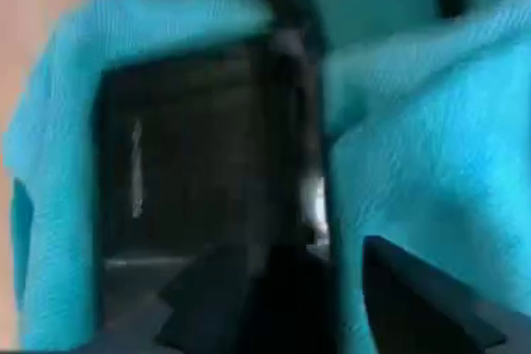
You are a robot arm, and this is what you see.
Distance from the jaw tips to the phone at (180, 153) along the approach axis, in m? 0.028
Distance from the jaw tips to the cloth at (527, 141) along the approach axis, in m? 0.018
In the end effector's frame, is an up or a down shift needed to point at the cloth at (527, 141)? up
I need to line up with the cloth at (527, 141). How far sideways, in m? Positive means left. -0.055
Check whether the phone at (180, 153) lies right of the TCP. No
